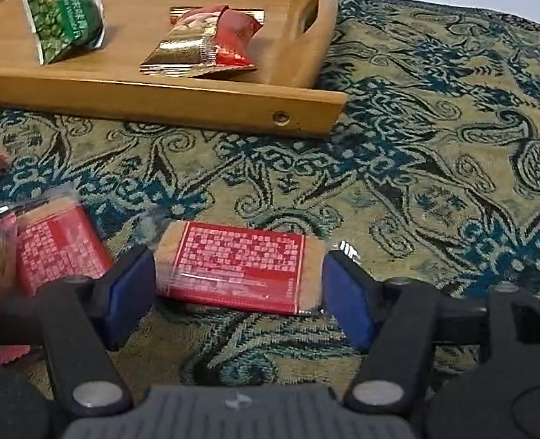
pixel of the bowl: bowl not visible
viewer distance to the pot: not in frame
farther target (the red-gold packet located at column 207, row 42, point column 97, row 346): the red-gold packet located at column 207, row 42
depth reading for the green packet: 11in
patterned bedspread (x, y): column 472, row 149
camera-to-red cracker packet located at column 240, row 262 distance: 7in
